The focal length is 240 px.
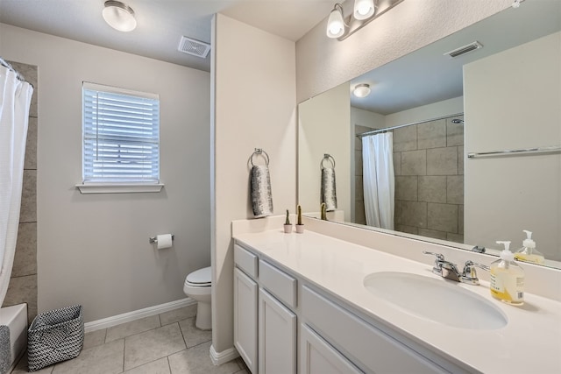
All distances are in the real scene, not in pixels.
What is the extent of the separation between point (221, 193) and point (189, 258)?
111 cm

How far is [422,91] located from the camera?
1.24 metres

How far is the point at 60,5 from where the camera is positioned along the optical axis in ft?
5.06

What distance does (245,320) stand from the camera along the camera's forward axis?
1.50 meters

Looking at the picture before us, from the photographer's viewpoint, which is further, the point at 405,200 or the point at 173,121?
the point at 173,121

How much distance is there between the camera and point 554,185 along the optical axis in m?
0.83

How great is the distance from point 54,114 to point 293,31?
79.0 inches

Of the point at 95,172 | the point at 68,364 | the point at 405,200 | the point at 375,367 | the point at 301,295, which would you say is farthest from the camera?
the point at 95,172

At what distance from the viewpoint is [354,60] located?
154cm

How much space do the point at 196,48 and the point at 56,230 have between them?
189 centimetres

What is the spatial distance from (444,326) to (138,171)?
94.8 inches

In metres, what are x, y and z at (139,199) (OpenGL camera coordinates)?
(-1.30, -0.11, -2.18)

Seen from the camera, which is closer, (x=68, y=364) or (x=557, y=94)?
(x=557, y=94)

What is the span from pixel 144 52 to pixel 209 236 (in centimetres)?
183

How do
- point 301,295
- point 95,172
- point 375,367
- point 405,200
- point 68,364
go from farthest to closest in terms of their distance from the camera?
point 95,172 > point 68,364 > point 405,200 > point 301,295 > point 375,367

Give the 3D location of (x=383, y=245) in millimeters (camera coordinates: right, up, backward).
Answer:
(586, -334, -1340)

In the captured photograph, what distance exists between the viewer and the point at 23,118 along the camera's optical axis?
1.62m

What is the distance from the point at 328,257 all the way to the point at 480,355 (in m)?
0.75

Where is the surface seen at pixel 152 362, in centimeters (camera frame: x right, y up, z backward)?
(-89, -122, -164)

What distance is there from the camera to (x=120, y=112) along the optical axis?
2.11 meters

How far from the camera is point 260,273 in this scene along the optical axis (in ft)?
4.39

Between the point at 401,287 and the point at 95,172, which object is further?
the point at 95,172

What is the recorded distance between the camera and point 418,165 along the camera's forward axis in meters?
1.24
